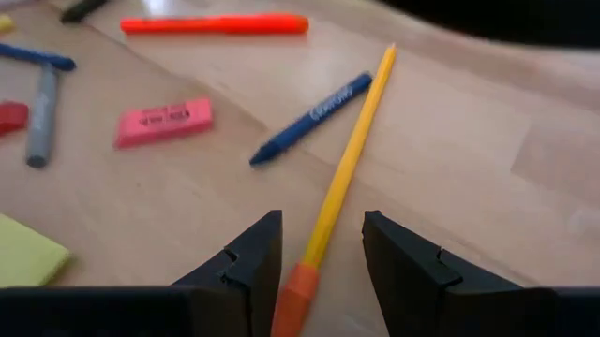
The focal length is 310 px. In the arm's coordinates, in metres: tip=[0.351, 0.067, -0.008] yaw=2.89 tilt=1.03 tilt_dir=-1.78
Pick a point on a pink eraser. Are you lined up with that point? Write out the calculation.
Pink eraser: pixel (148, 125)
Where the gripper would land, going straight down: (326, 232)
Gap right in the image ≈ -0.086 m
Gap up in the image ≈ 0.057 m
Image right, in the arm's axes = (cos(yaw), sin(yaw)) = (cos(2.89), sin(2.89)) = (-0.969, 0.249)
Image up, in the arm's axes = (-sin(yaw), cos(yaw)) = (-0.249, -0.969)
Move = gap right · image right + gap up · image up = -0.086 · (-0.969, 0.249) + 0.057 · (-0.249, -0.969) = (0.069, -0.077) m
Goal = tip + move = (0.351, 0.067) + (0.069, -0.077) = (0.420, -0.010) m
Distance to move = √(0.069² + (-0.077)²) = 0.103 m
Lined up (within 0.02 m)? 0.103 ≥ 0.02, so no
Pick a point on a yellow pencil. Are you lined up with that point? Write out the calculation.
Yellow pencil: pixel (298, 291)
Where the gripper would land, going straight down: (326, 232)
Gap right in the image ≈ -0.011 m
Gap up in the image ≈ -0.022 m
Image right, in the arm's axes = (cos(yaw), sin(yaw)) = (cos(2.89), sin(2.89)) = (-0.969, 0.249)
Image up, in the arm's axes = (-sin(yaw), cos(yaw)) = (-0.249, -0.969)
Move = gap right · image right + gap up · image up = -0.011 · (-0.969, 0.249) + (-0.022) · (-0.249, -0.969) = (0.016, 0.019) m
Goal = tip + move = (0.351, 0.067) + (0.016, 0.019) = (0.367, 0.086) m
Distance to move = √(0.016² + 0.019²) = 0.025 m
Lined up (within 0.02 m)? 0.025 ≥ 0.02, so no
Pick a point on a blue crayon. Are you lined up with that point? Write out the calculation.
Blue crayon: pixel (317, 115)
Where the gripper would land, going straight down: (326, 232)
Gap right in the image ≈ -0.001 m
Gap up in the image ≈ 0.065 m
Image right, in the arm's axes = (cos(yaw), sin(yaw)) = (cos(2.89), sin(2.89)) = (-0.969, 0.249)
Image up, in the arm's axes = (-sin(yaw), cos(yaw)) = (-0.249, -0.969)
Move = gap right · image right + gap up · image up = -0.001 · (-0.969, 0.249) + 0.065 · (-0.249, -0.969) = (-0.015, -0.063) m
Goal = tip + move = (0.351, 0.067) + (-0.015, -0.063) = (0.336, 0.004) m
Distance to move = √((-0.015)² + (-0.063)²) = 0.065 m
Lined up (within 0.02 m)? 0.065 ≥ 0.02, so no
